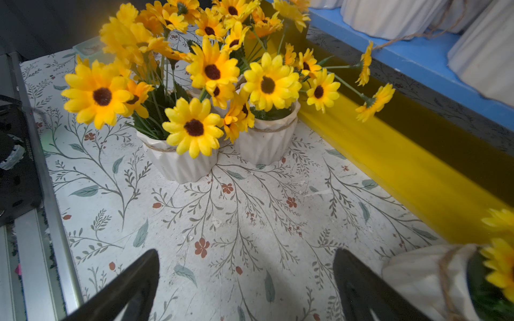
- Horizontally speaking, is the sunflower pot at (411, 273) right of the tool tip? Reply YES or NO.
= YES
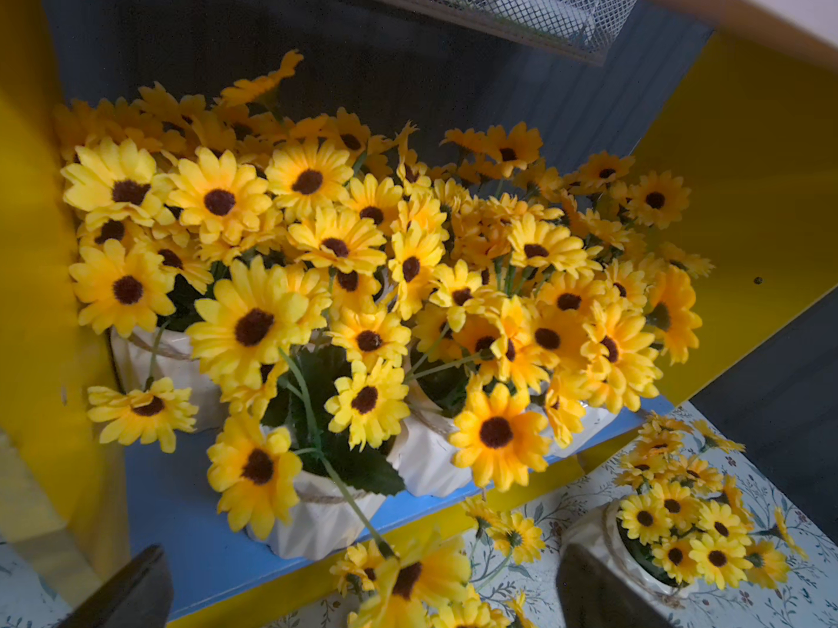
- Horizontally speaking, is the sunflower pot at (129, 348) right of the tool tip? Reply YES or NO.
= NO
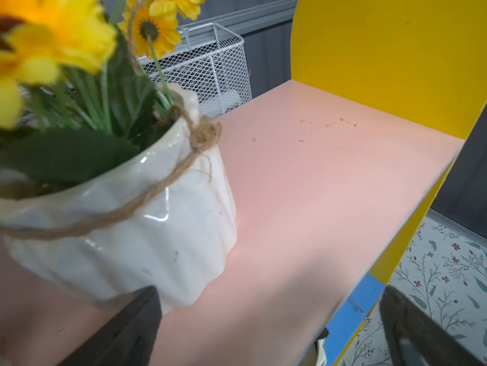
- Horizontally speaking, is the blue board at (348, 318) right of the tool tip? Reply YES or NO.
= YES
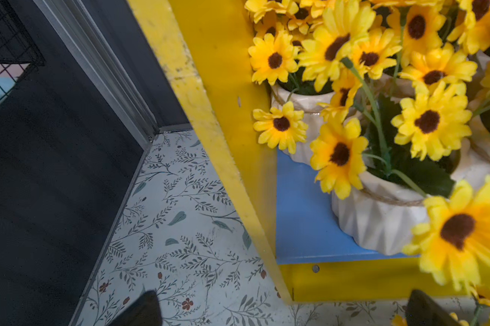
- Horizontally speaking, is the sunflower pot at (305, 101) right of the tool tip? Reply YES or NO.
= YES
